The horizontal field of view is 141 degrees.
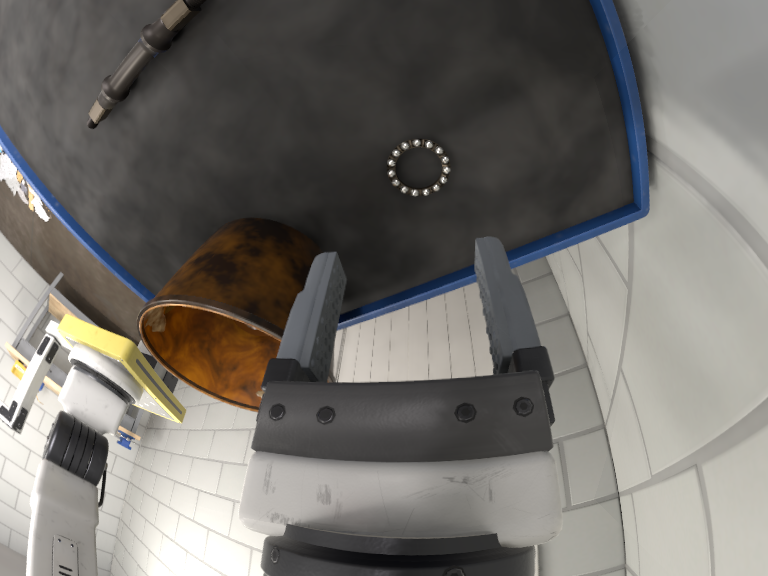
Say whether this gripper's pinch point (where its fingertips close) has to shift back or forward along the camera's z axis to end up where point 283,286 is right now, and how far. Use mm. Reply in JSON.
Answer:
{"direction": "forward", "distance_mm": 39}

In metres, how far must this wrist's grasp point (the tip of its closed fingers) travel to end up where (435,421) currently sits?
0.079

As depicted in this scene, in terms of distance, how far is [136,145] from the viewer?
15.9cm

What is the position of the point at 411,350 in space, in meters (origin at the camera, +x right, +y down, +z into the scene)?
(0.122, 0.276, 1.352)

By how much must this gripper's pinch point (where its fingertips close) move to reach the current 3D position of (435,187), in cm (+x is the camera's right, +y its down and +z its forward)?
(2.1, -4.9, 5.0)

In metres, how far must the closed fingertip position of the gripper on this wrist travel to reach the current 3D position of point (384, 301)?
0.132

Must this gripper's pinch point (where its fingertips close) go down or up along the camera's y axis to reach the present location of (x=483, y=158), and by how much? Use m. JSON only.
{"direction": "up", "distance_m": 0.064}

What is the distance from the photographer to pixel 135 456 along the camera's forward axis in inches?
87.41

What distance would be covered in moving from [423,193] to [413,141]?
0.112 feet

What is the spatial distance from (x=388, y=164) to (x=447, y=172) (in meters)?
0.035

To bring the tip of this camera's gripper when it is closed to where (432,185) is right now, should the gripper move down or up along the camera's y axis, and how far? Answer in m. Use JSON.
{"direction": "up", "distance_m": 0.050}

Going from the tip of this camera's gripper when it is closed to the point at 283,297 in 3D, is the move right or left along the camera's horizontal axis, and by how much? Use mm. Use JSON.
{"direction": "left", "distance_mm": 64}

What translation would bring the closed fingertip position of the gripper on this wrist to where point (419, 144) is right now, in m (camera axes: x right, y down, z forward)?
(0.010, -0.068, 0.031)

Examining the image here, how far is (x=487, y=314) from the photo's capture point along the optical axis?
0.343ft

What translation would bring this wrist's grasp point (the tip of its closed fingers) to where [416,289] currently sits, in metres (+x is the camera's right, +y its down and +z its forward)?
(0.016, 0.013, 0.117)

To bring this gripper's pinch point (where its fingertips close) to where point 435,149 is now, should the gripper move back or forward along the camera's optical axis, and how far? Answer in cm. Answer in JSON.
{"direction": "forward", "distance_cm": 3.3}

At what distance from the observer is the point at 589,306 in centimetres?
61.1

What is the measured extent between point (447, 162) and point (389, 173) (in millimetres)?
35

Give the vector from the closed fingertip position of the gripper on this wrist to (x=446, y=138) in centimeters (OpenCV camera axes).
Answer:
(2.6, -7.3, 3.1)

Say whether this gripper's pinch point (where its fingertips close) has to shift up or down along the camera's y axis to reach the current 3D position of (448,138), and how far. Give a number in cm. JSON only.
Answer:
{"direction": "up", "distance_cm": 7.3}
